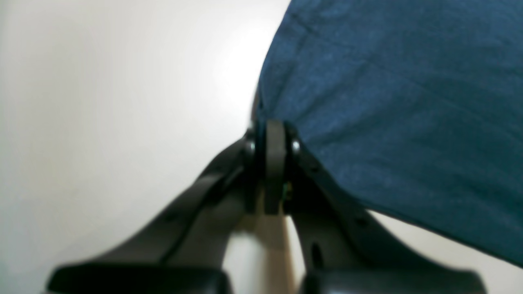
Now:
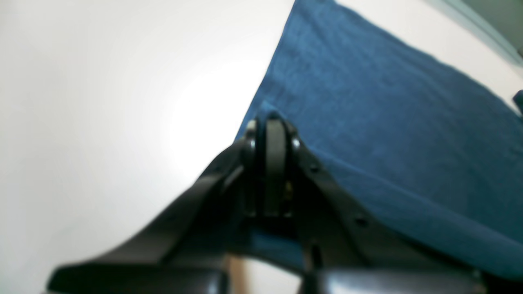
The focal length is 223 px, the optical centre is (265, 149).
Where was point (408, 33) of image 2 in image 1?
out of view
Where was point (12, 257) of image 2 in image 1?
[144, 37]
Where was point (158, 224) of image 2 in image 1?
on the gripper
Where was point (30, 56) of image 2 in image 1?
out of view
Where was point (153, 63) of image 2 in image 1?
out of view
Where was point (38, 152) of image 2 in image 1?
out of view
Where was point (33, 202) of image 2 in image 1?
out of view
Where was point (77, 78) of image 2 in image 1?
out of view
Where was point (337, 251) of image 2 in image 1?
on the gripper
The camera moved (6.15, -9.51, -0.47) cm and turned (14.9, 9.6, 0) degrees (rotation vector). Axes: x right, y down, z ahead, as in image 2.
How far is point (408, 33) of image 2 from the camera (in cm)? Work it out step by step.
In image 1: out of view, so can't triangulate
Depth by eye ≈ 34.4 cm
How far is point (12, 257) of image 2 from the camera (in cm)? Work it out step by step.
In image 1: (144, 37)
Lens distortion: too large to triangulate
Depth by eye ≈ 12.8 cm
